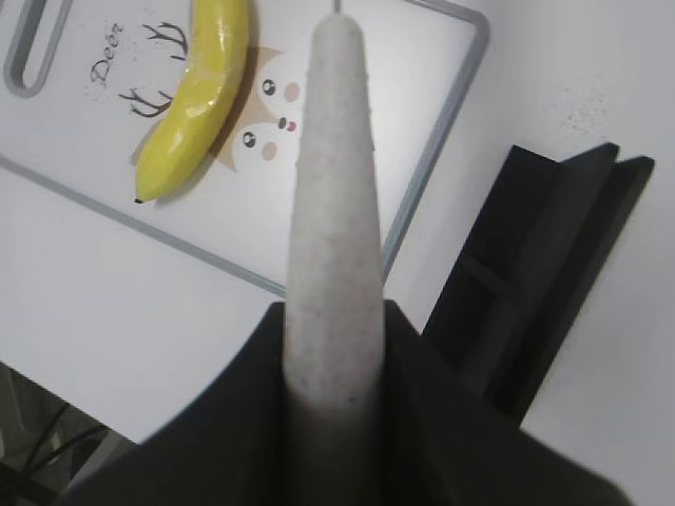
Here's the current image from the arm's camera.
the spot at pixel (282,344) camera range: 0.096 meters.
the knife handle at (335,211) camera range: 0.092 meters.
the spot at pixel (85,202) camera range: 0.406 meters.
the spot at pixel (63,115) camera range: 0.403 meters.
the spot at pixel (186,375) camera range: 0.397 meters.
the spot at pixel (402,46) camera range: 0.339 meters.
